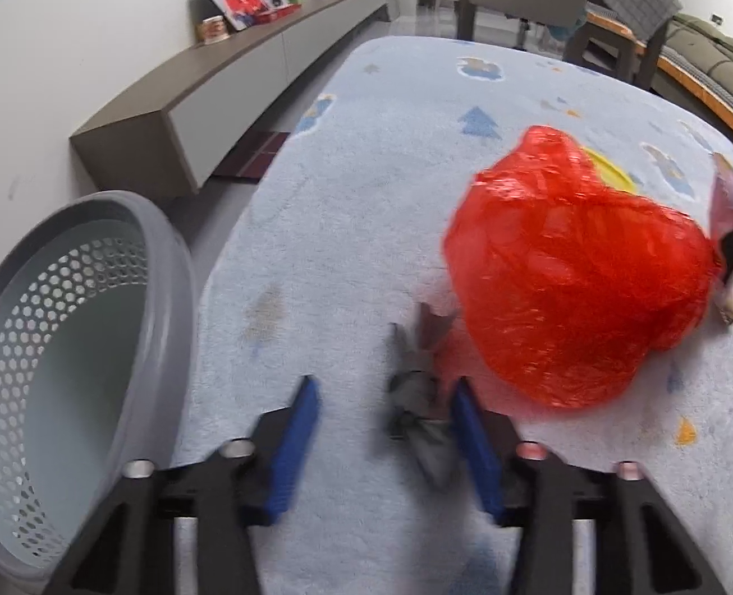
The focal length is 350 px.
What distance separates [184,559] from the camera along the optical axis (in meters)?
0.086

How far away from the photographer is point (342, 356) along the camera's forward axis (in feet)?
0.440

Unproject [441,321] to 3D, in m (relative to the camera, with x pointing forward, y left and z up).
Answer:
(0.129, -0.029, -0.009)

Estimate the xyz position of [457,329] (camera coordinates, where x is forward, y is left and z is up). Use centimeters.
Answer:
(13.7, -3.7, -1.3)

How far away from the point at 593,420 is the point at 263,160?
103.5 centimetres

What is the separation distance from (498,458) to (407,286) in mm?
90

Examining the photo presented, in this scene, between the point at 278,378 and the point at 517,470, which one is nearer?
the point at 517,470

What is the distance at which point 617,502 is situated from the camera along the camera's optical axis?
52mm

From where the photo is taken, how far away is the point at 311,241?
6.65 inches

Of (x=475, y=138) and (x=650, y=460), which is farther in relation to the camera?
(x=475, y=138)

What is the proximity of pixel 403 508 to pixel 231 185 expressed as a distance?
981 mm

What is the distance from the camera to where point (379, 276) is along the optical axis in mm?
155

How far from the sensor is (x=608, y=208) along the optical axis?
0.100 meters

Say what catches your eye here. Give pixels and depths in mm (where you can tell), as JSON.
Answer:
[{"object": "pale blue rug", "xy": [340, 215], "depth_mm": 178}, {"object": "grey perforated basket", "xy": [65, 372]}, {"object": "low wall cabinet", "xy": [228, 80], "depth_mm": 599}, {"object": "grey crumpled scrap", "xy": [419, 416], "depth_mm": 105}, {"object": "crumpled red plastic bag", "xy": [571, 271], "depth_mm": 110}]

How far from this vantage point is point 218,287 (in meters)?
0.155

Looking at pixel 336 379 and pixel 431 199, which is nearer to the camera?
pixel 336 379

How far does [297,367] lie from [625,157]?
30.7 centimetres

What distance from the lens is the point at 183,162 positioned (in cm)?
54.3
